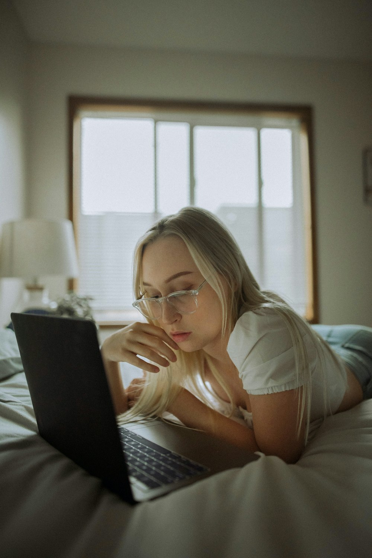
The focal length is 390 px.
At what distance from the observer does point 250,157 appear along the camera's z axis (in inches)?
136

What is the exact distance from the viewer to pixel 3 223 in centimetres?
244

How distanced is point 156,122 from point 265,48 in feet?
3.57

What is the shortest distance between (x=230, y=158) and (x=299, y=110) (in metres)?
0.73

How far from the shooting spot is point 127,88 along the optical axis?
128 inches

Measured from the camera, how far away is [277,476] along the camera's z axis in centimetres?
56

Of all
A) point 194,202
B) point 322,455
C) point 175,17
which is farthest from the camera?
point 194,202

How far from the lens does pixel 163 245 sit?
0.95 metres

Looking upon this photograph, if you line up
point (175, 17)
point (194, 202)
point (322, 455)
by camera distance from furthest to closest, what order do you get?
point (194, 202)
point (175, 17)
point (322, 455)

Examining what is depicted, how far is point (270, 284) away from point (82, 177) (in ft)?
6.02

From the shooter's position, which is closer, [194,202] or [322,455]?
[322,455]

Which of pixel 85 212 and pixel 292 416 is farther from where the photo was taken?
pixel 85 212

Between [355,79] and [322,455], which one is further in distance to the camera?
[355,79]

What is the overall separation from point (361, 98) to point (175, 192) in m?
1.90

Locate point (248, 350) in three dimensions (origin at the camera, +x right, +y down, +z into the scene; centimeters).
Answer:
(13, 15, 81)

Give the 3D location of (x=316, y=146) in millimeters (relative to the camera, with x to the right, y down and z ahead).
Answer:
(1152, -1162, 3469)

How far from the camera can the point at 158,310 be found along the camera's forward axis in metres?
0.94

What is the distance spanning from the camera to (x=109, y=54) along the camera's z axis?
10.6ft

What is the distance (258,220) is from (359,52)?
1682 millimetres

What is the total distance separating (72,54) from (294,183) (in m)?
2.14

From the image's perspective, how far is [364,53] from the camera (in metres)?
3.42

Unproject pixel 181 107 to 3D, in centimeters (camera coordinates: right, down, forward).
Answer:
(-4, -143, 329)

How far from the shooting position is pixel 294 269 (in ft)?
11.4
